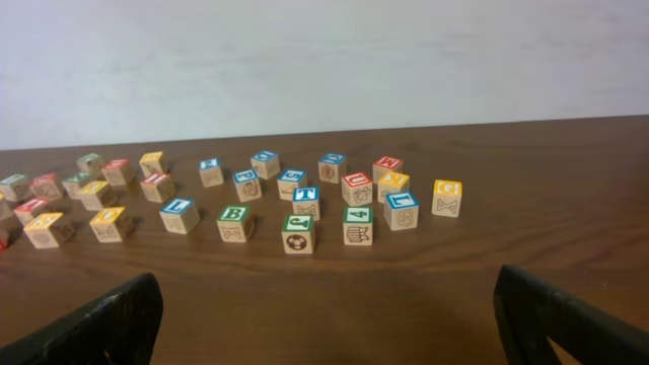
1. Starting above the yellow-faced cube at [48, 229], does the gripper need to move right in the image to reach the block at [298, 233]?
yes
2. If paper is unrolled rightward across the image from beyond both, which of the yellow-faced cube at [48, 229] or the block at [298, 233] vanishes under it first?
the yellow-faced cube
